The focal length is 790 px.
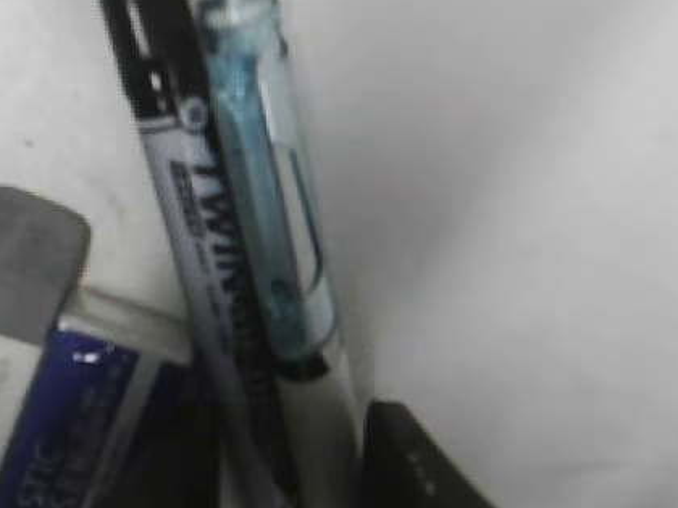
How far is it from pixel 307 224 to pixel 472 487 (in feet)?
0.128

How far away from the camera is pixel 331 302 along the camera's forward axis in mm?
115

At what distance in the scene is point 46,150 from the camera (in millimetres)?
108

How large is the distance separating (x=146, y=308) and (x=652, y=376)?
0.082m

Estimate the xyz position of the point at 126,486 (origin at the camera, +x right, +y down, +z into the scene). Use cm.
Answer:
(-2.4, 2.7, 9.0)

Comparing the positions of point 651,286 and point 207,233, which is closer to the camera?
point 207,233

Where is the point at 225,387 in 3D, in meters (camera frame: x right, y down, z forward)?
(-0.016, 0.019, 0.113)

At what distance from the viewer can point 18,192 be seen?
0.358 ft

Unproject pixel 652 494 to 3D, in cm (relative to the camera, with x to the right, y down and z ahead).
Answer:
(5.3, 4.1, 14.2)

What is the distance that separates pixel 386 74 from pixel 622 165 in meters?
0.038

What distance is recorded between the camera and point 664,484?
0.142 m

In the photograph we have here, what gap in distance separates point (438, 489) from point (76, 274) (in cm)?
5.8

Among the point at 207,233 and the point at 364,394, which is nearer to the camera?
the point at 207,233

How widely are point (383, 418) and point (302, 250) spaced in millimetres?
26

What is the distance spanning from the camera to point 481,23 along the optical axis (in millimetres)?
110

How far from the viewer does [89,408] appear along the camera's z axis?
112 millimetres

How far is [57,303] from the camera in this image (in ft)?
0.360

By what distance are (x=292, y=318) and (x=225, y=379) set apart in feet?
0.045

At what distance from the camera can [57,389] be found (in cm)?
11.0

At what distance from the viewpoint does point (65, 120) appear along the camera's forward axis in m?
0.107

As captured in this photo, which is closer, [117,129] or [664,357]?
[117,129]
